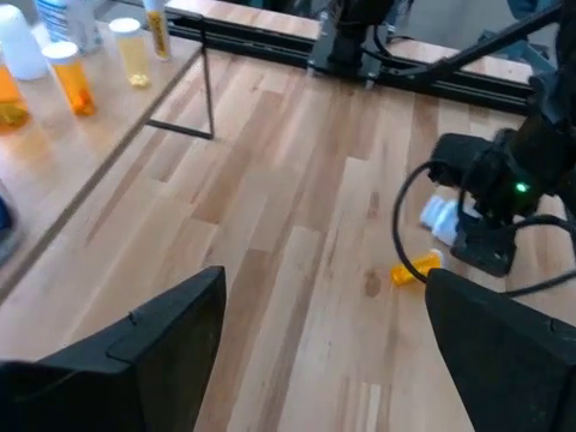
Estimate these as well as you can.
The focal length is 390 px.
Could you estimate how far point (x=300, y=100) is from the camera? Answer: About 65.4 cm
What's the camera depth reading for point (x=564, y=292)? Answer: About 45.3 cm
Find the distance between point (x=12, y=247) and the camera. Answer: About 27.6 cm
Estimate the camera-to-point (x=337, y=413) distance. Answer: About 36.2 cm
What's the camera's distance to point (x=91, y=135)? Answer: About 35.9 cm
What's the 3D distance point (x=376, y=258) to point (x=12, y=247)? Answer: About 35.9 cm
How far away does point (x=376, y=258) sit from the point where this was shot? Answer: About 46.9 cm
